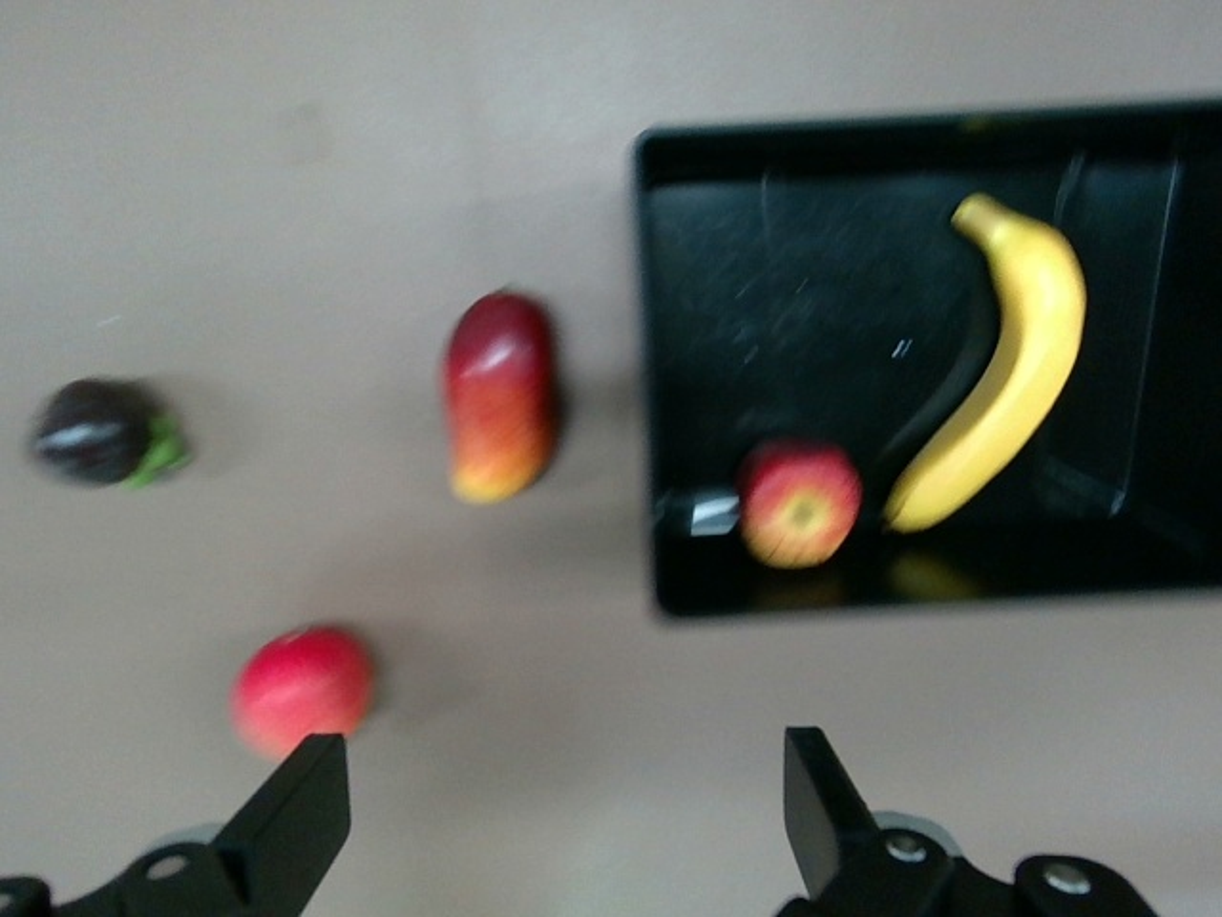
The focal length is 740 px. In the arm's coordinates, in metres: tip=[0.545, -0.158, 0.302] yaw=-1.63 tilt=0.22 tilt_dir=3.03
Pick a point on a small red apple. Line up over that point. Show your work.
Small red apple: pixel (799, 488)
Spot straight below the gripper: (604, 417)
Error right in the image ≈ 0.108 m
Error up in the image ≈ -0.027 m
Image right, in the arm's axes = (cos(yaw), sin(yaw)) = (cos(-1.63), sin(-1.63)) = (-0.059, -0.998)
Image up, in the arm's axes = (-sin(yaw), cos(yaw)) = (0.998, -0.059)
Move = error right * image right + error up * image up = 0.108 * (-0.059, -0.998) + (-0.027) * (0.998, -0.059) = (-0.033, -0.106) m
Goal = tip + move = (0.545, -0.158) + (-0.033, -0.106) = (0.512, -0.264) m
Distance to move = sqrt((-0.033)^2 + (-0.106)^2) = 0.111 m
Lined up to begin with (within 0.02 m)? 0.111 >= 0.02, so no
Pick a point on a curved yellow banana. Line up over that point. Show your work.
Curved yellow banana: pixel (1033, 262)
Spot straight below the gripper: (604, 417)
Error right in the image ≈ 0.235 m
Error up in the image ≈ 0.088 m
Image right, in the arm's axes = (cos(yaw), sin(yaw)) = (cos(-1.63), sin(-1.63)) = (-0.059, -0.998)
Image up, in the arm's axes = (-sin(yaw), cos(yaw)) = (0.998, -0.059)
Move = error right * image right + error up * image up = 0.235 * (-0.059, -0.998) + 0.088 * (0.998, -0.059) = (0.074, -0.240) m
Goal = tip + move = (0.545, -0.158) + (0.074, -0.240) = (0.619, -0.398) m
Distance to move = sqrt(0.074^2 + (-0.240)^2) = 0.251 m
Lined up to begin with (within 0.02 m)? 0.251 >= 0.02, so no
